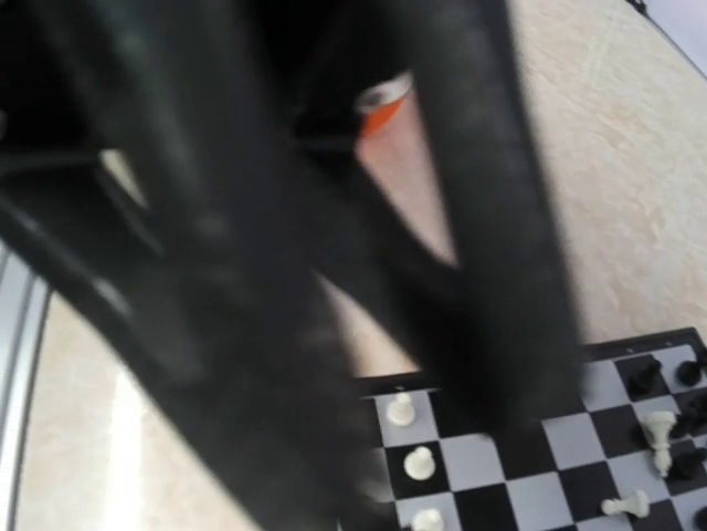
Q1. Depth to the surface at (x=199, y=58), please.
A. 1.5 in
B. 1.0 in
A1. A

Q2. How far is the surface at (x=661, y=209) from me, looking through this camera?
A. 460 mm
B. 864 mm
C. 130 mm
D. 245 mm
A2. A

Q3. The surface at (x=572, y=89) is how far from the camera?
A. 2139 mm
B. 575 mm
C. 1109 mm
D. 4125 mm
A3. B

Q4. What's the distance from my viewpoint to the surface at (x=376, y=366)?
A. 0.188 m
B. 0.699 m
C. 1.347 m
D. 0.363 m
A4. D

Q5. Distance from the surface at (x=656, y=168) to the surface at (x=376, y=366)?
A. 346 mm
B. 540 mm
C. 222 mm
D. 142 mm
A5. A

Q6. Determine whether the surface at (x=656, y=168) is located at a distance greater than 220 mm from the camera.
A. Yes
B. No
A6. A

